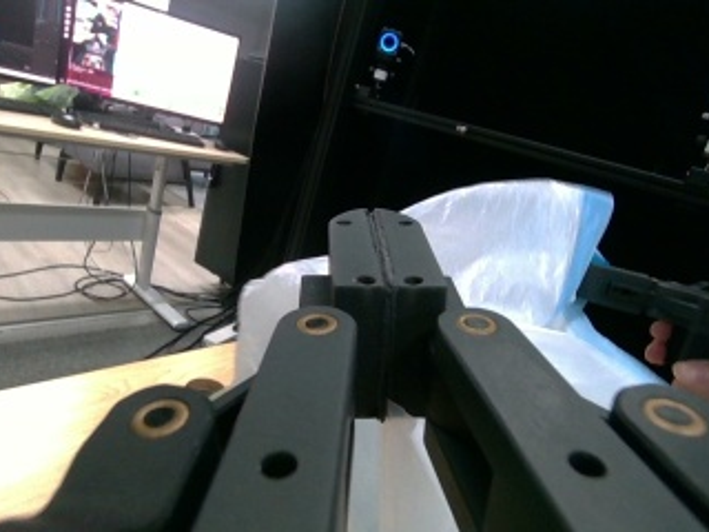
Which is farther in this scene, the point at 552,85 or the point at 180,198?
the point at 180,198

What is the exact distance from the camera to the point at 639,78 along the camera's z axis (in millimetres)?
1157

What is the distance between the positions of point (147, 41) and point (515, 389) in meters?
1.98

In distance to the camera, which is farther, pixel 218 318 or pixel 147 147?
pixel 218 318

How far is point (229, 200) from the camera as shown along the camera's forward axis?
2.05 metres

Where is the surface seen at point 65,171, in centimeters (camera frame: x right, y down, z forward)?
(-215.6, -70.2, 349.9)

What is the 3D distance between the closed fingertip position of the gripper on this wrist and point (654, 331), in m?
0.28

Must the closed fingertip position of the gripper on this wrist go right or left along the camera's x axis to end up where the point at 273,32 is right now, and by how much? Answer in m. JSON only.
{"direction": "left", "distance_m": 0.271}

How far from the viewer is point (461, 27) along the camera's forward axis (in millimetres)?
1494

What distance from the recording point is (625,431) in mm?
63

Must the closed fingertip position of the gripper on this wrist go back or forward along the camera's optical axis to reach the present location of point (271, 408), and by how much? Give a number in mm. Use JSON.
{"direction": "back", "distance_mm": 48}

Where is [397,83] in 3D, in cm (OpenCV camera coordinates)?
(14.3, -61.1, 160.7)

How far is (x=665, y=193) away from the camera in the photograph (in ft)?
3.45

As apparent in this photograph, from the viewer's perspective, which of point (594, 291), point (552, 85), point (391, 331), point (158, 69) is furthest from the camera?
point (158, 69)

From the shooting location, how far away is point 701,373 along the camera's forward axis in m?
0.27

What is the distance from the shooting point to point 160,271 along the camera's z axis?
94.43 inches

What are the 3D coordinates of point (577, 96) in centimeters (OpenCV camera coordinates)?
(57.6, -44.0, 125.7)

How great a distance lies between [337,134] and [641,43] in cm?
87.2

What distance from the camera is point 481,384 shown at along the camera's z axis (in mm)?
66

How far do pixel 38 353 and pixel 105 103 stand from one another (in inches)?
35.41

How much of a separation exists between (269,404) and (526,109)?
145.9 cm

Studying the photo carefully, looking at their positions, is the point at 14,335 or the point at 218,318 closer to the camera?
the point at 14,335

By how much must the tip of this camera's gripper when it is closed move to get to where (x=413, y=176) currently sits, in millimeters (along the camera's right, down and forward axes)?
(189, -289, 1476)

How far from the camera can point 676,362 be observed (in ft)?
0.95

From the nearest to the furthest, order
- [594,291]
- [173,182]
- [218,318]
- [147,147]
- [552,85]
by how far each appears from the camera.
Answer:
[594,291] < [552,85] < [147,147] < [218,318] < [173,182]

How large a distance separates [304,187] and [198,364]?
46.74 inches

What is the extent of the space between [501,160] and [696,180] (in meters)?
0.47
